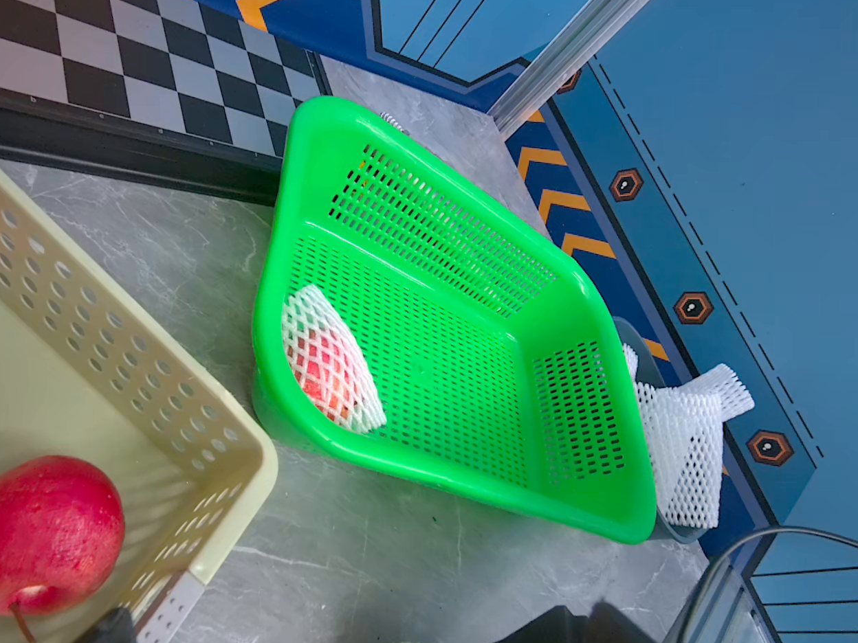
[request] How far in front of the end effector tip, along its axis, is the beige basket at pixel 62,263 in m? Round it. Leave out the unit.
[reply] 0.14
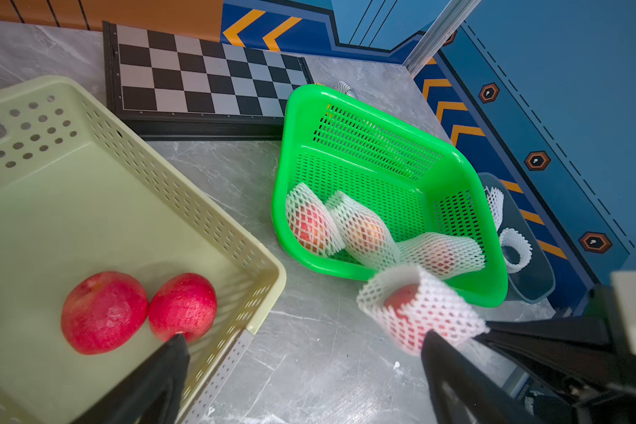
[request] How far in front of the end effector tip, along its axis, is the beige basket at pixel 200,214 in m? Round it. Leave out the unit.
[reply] 0.17
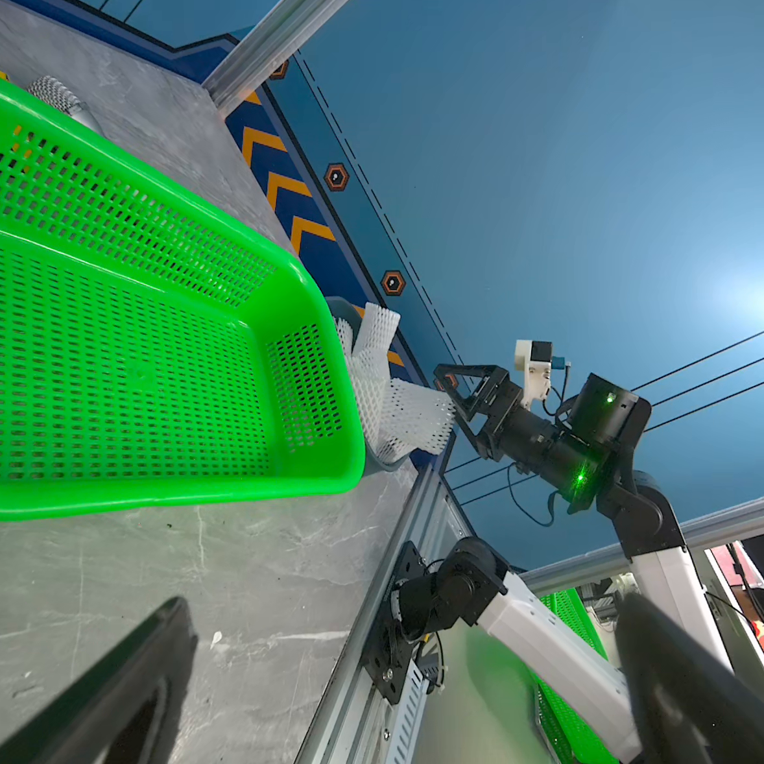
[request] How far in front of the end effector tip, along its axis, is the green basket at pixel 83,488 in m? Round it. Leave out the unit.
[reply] 0.11
